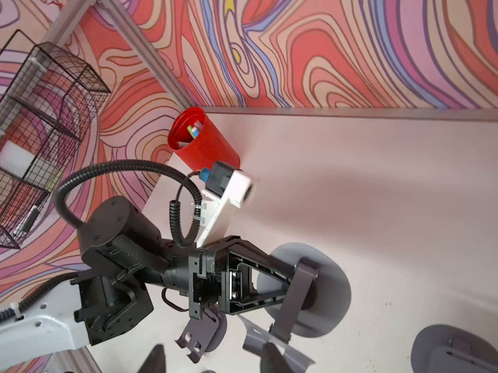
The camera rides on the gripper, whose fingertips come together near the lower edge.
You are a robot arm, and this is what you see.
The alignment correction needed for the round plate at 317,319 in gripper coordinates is 9.6 centimeters to the right and 10.2 centimeters down.
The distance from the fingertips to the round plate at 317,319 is 17.8 centimeters.
